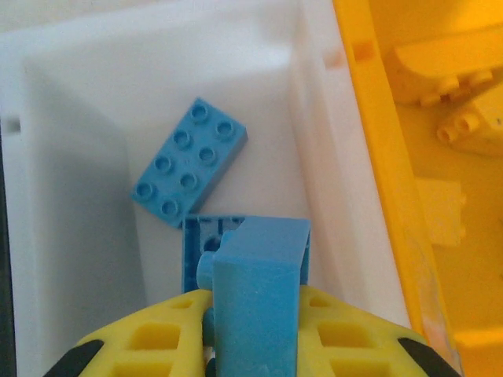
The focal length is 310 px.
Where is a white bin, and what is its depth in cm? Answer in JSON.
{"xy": [71, 118], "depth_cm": 13.0}
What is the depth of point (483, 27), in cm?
14.1
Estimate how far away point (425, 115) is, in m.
0.168
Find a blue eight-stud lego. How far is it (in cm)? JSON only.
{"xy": [189, 166], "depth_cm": 15.9}
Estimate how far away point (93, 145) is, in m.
0.144
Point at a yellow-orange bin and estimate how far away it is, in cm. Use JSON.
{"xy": [369, 141], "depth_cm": 9.6}
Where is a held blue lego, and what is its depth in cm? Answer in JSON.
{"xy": [258, 306], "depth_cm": 6.7}
